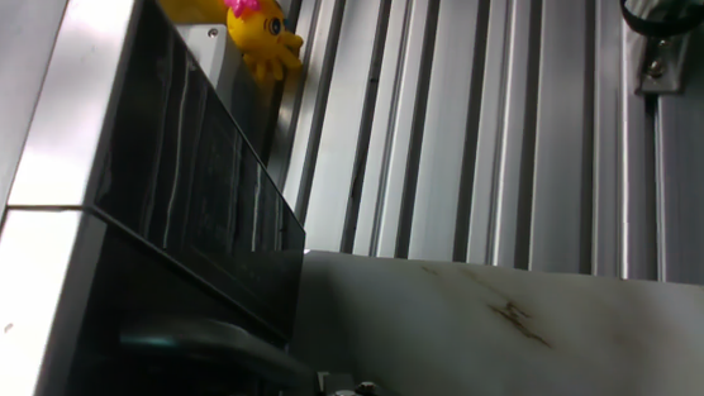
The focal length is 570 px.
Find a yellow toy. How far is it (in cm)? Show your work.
Pixel: (269, 44)
Edges: (242, 51), (284, 25)
Size in the image = √((284 − 242)² + (51 − 25)²) = 49 px
Actual size ≈ 3.9 cm
Distance = focal length × actual size / size in the image = 570 × 3.9 / 49 = 45.4 cm
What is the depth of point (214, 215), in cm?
24.4
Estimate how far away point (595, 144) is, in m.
0.407
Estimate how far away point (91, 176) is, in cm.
16.1
